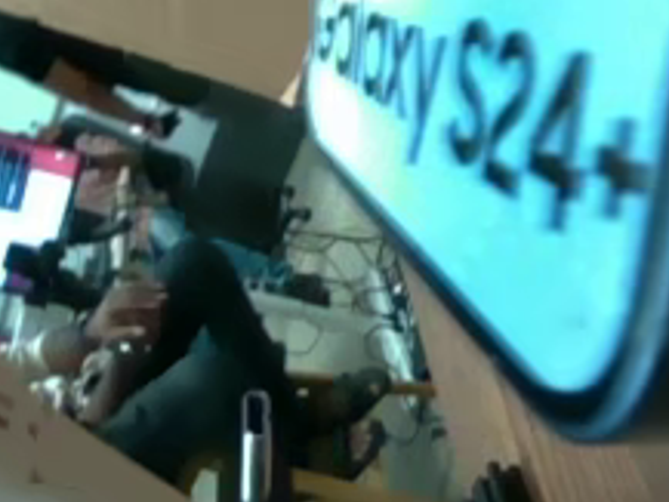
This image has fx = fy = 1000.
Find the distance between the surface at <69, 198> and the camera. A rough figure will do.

The camera is 99 in from the surface at <69, 198>.

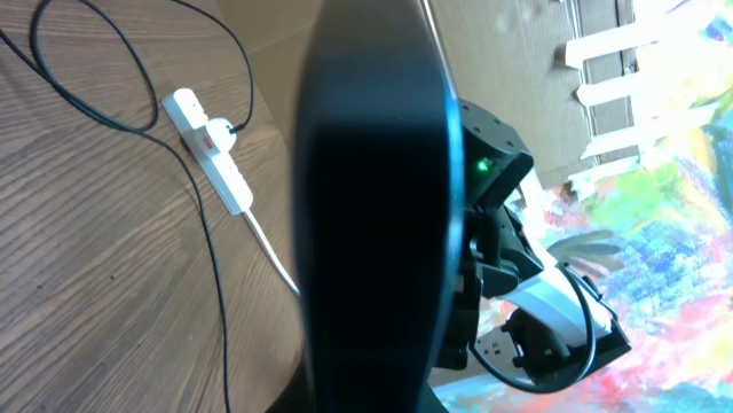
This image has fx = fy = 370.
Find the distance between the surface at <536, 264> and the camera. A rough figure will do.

The camera is 12 in from the surface at <536, 264>.

